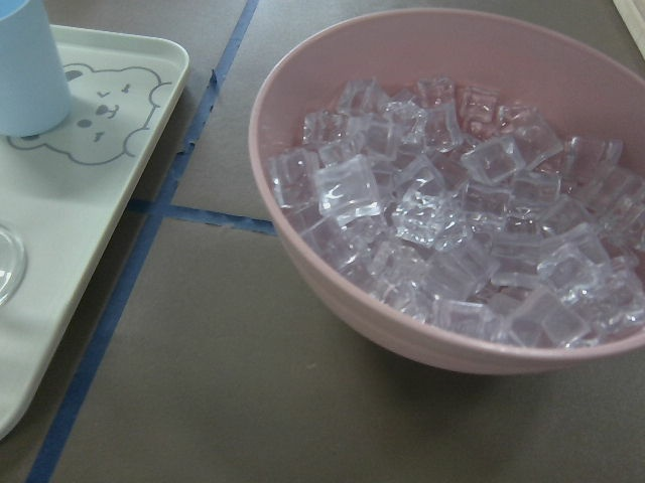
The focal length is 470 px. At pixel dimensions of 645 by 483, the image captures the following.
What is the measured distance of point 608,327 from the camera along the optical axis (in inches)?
7.56

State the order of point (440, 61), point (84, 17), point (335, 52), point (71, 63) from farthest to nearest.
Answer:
point (84, 17)
point (71, 63)
point (440, 61)
point (335, 52)

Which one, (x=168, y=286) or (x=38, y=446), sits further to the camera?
(x=168, y=286)

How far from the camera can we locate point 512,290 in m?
0.20

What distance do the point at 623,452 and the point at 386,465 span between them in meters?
0.12

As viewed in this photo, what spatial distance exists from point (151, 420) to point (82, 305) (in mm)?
75

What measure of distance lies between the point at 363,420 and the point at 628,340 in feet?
0.39

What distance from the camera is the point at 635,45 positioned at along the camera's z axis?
42.3cm

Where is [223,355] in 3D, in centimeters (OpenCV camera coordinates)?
(-5.1, 5.7, 23.8)

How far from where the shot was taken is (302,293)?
0.855 ft

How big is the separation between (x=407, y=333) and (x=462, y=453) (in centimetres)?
9.4

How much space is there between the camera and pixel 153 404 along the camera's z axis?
0.731 ft

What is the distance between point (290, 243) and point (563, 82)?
0.625 ft

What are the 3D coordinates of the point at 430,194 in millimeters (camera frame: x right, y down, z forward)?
(52, -24, 226)

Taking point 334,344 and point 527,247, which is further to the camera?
point 334,344

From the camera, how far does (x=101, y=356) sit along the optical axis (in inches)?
9.22

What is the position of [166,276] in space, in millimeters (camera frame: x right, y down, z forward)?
(-87, 18, 262)

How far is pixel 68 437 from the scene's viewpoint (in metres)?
0.21

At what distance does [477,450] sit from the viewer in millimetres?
219

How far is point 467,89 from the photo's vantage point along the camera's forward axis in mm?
277

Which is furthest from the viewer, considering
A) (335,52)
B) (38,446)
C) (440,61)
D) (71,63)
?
(71,63)

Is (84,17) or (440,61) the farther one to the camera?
(84,17)

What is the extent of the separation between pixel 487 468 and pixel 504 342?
0.07m
